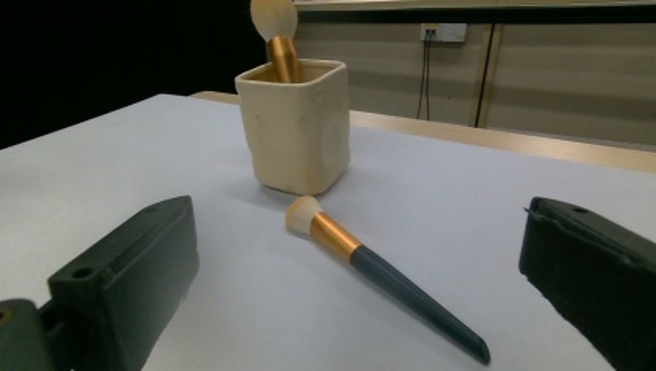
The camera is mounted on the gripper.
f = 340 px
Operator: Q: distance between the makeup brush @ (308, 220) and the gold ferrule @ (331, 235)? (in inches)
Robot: 1.0 inches.
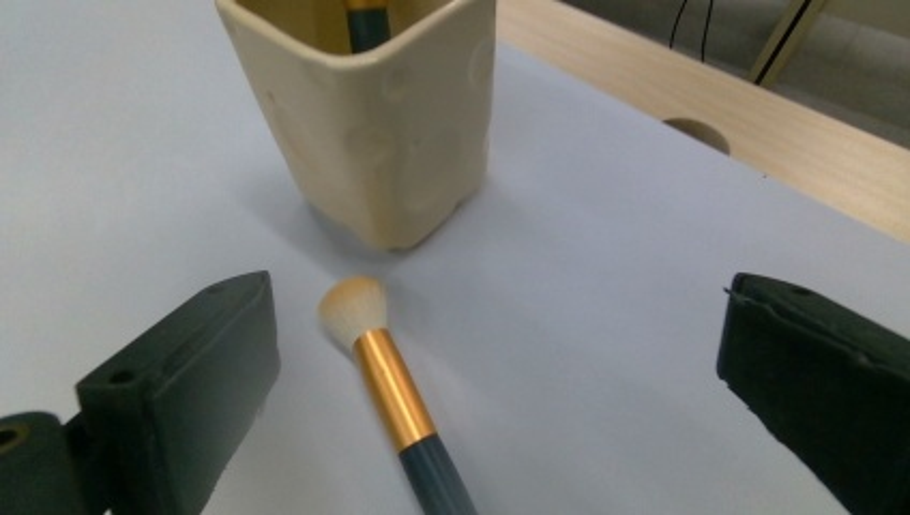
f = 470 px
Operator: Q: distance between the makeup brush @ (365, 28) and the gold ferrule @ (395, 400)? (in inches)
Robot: 5.7 inches.
